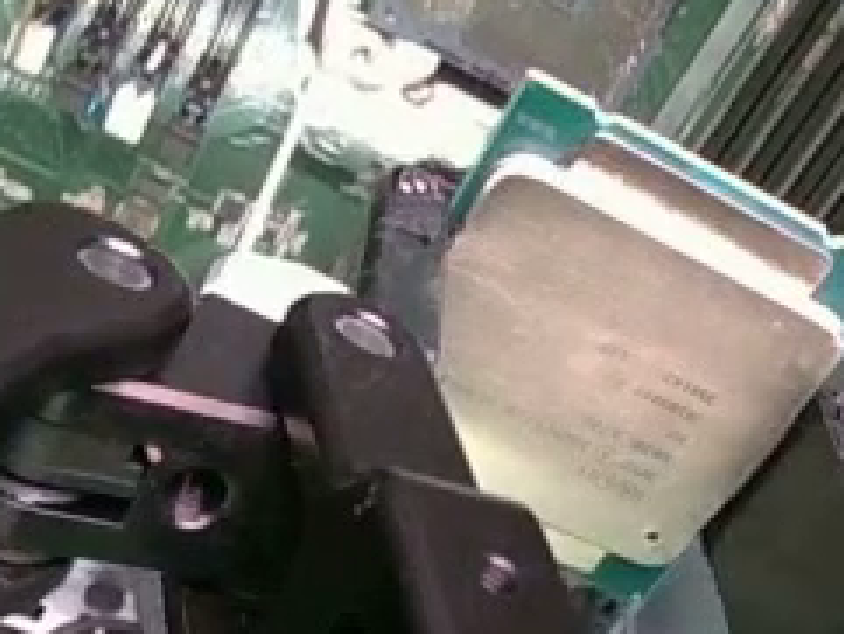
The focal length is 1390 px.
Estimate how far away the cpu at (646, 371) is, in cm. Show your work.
Actual span: about 4.2 cm
Edges: (442, 256), (774, 444)
Span in the image = sqrt((774 - 442)^2 + (444 - 256)^2) = 382 px
Depth = focal length * actual span / span in the image = 1390 * 4.2 / 382 = 15.3 cm
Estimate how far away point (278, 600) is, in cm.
10.0
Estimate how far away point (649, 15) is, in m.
0.26
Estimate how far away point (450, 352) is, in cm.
14.6
